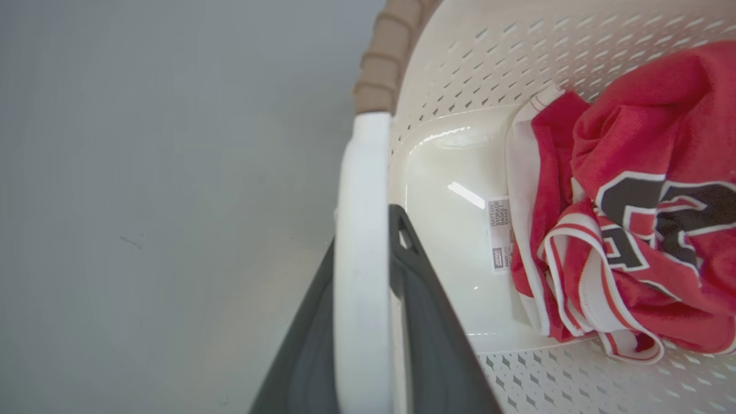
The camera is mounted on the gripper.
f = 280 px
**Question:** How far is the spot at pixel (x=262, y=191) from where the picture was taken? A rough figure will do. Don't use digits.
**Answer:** twenty-one centimetres

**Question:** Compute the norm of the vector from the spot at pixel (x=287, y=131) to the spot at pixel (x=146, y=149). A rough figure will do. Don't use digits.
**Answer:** eleven centimetres

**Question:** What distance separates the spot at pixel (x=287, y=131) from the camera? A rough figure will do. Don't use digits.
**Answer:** twenty-two centimetres

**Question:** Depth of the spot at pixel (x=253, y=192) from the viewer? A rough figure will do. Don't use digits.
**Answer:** twenty-one centimetres

